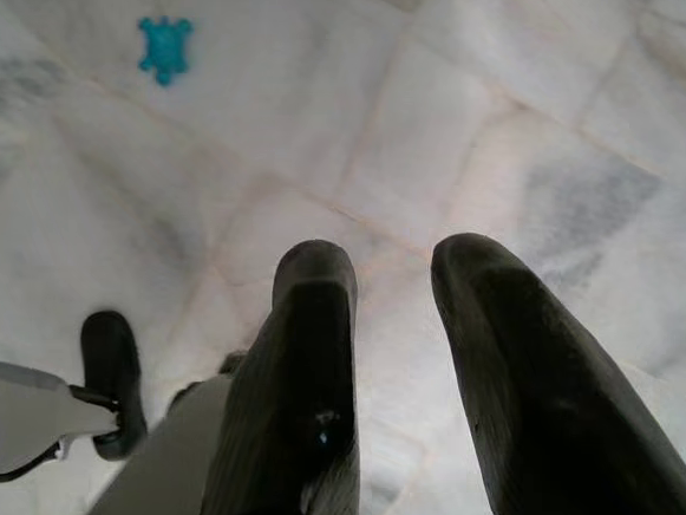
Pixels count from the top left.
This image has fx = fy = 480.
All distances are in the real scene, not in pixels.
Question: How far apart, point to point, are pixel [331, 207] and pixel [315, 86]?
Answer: approx. 6.6 inches

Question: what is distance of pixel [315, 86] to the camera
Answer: approx. 25.5 inches

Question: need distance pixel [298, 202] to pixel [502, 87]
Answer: approx. 12.8 inches

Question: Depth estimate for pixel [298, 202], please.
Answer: approx. 25.6 inches

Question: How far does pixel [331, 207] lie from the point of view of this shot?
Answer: approx. 25.6 inches

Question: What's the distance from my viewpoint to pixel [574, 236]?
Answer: approx. 26.2 inches

